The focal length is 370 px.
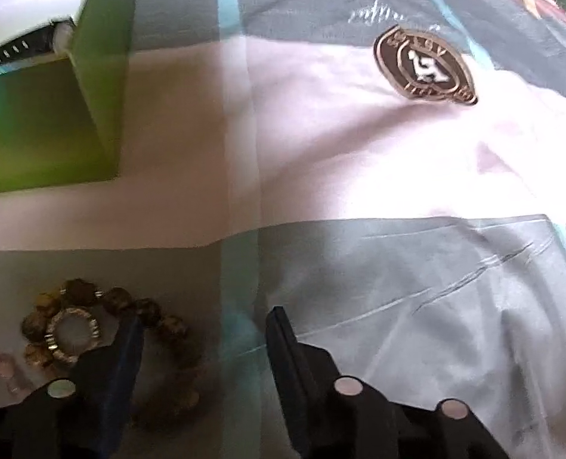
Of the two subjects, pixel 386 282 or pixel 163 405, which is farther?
pixel 386 282

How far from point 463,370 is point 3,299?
0.651ft

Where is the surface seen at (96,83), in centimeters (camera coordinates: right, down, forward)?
(-6.7, -5.6, 11.7)

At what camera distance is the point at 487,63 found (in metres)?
0.238

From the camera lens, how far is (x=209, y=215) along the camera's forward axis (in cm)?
14.9

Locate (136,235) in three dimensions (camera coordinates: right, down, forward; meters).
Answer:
(-0.059, 0.002, 0.140)

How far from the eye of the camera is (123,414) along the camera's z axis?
0.076 meters

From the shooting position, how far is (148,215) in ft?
0.473

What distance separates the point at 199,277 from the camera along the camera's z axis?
13.7 cm

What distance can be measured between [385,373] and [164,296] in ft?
0.301

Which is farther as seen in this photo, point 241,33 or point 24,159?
point 241,33

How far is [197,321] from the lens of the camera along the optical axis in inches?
5.12

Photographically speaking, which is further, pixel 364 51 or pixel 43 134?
pixel 364 51

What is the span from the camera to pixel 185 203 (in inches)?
5.88

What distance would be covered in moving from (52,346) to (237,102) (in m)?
0.141

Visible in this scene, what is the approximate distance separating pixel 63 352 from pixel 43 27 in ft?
0.605

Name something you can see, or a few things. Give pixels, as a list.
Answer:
- brown bead bracelet [117, 302]

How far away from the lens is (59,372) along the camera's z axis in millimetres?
109
